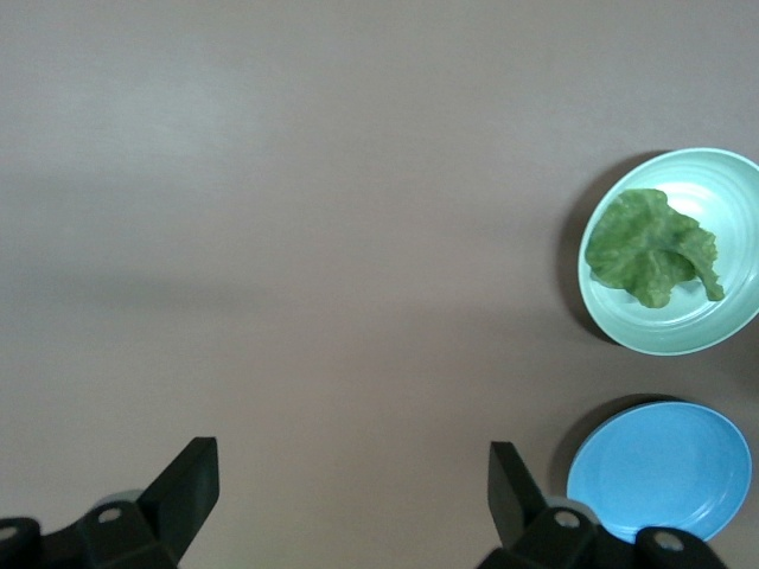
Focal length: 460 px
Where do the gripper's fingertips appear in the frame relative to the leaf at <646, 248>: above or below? below
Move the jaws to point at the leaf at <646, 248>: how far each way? 25.7 cm right / 7.7 cm up
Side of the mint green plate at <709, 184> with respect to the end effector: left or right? right
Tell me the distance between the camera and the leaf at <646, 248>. approx. 42.8 cm
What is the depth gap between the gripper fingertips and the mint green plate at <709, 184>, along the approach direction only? approx. 28.2 cm
